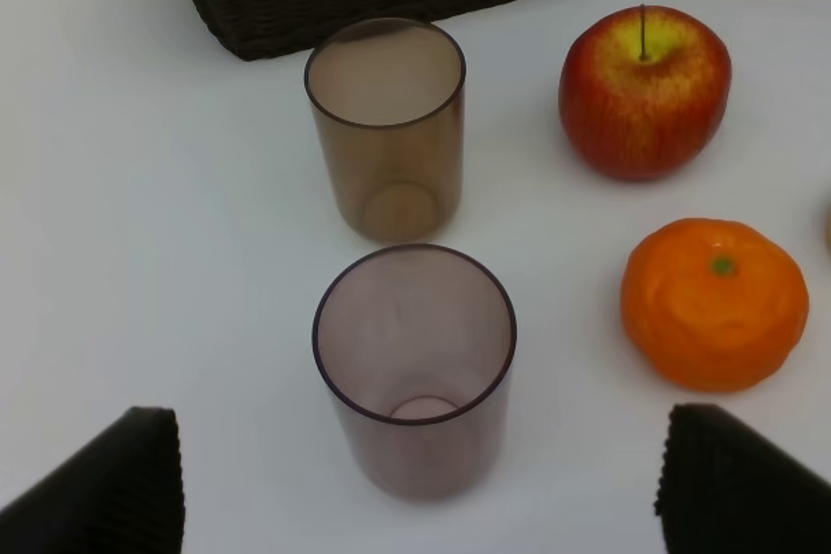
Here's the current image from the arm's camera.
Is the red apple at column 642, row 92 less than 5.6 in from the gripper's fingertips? no
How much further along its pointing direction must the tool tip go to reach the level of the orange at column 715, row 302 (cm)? ~20.9 cm
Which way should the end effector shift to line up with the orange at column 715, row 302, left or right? right
